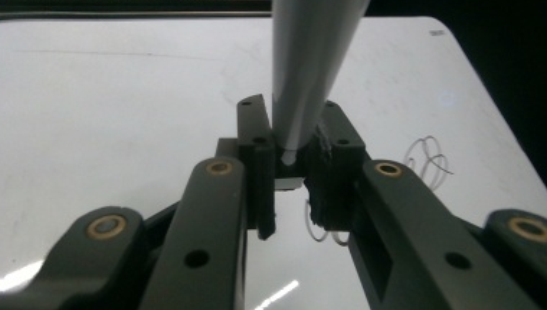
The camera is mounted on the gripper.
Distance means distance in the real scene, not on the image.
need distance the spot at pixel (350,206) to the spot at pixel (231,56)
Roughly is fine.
0.12 metres

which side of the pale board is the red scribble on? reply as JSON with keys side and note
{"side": "right", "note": "the scribble is dark grey, not red"}

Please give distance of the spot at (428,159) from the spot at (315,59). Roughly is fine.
0.20 metres

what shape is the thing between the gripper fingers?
It's a long, straight, rounded rod that narrows to a tip at the lower end.

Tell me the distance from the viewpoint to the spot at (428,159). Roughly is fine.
0.23 metres

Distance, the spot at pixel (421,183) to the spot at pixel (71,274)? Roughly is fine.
0.07 metres

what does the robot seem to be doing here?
drawing or writing on a whiteboard

